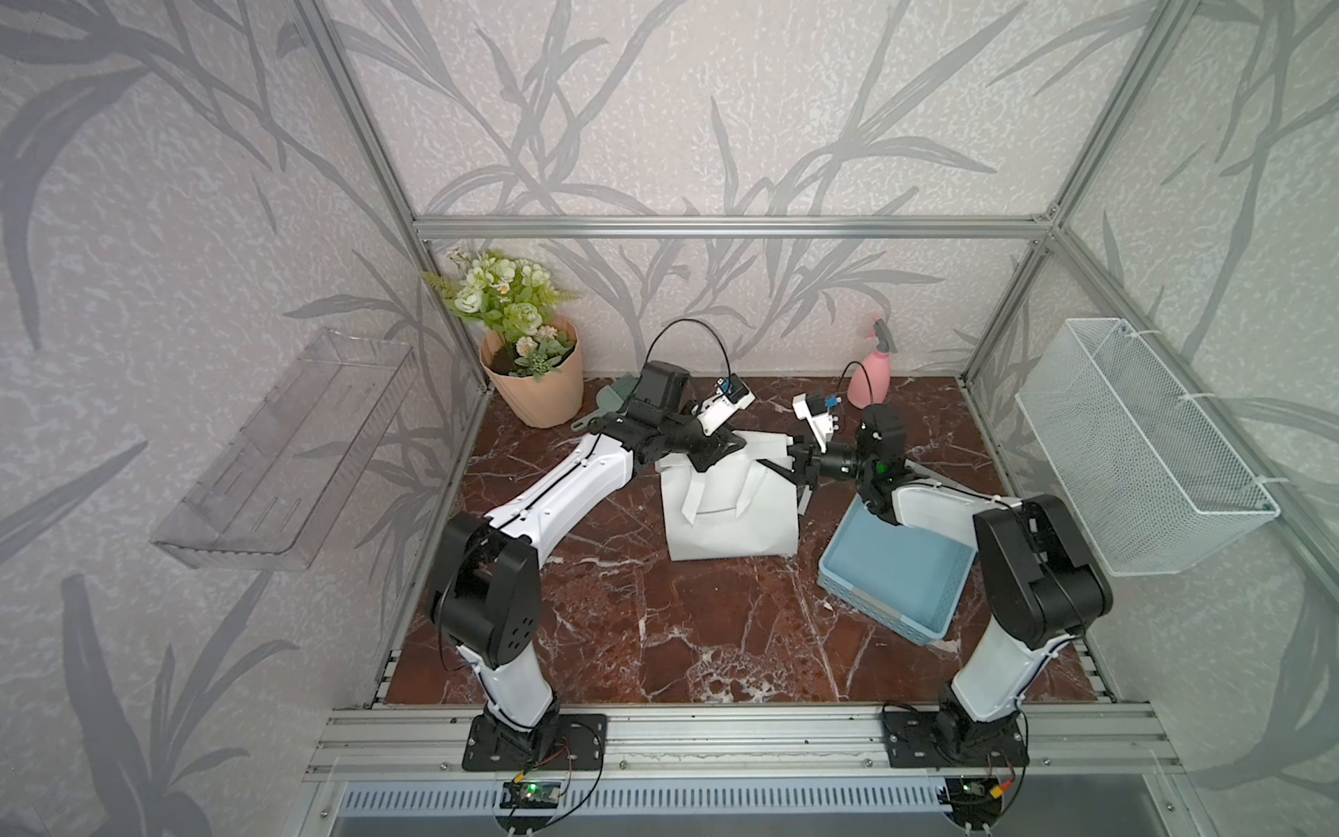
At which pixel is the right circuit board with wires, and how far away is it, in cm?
(966, 794), 77.7 cm
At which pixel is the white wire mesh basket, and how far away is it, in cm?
(1159, 494), 62.2 cm
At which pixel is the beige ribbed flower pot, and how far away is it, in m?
(547, 400), 1.049 m
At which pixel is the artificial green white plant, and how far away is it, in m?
(516, 295), 0.960 m
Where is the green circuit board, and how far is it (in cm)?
(535, 794), 71.7 cm
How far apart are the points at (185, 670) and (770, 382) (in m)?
1.05
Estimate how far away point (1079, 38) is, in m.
0.76
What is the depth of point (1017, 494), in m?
1.08
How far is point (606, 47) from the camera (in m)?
0.77
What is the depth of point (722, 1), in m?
0.73
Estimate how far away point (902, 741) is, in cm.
74.7
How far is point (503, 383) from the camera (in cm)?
100.0
